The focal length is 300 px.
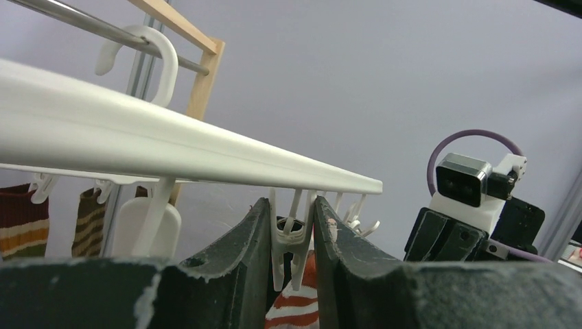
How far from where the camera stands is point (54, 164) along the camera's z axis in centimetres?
5.4

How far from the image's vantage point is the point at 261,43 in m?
0.64

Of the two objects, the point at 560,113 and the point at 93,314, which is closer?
the point at 93,314

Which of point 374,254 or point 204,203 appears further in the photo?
point 204,203

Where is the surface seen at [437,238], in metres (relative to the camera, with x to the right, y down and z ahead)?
(0.128, 0.066, 0.266)

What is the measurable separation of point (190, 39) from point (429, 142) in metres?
0.55

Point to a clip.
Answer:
(279,246)

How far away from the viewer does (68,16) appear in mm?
169

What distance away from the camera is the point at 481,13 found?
2.052 ft

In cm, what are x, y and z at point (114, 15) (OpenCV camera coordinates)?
(-38.1, -31.6, 61.7)

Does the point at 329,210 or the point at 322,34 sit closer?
the point at 329,210

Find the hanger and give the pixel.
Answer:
(171,147)

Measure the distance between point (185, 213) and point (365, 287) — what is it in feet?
2.35

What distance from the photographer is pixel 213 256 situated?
7.8 centimetres

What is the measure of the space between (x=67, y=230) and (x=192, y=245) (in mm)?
263

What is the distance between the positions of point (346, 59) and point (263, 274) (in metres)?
0.61

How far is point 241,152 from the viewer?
8.6 centimetres

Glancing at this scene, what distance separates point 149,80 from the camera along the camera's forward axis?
0.64 m

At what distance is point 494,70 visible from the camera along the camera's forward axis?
0.64 metres
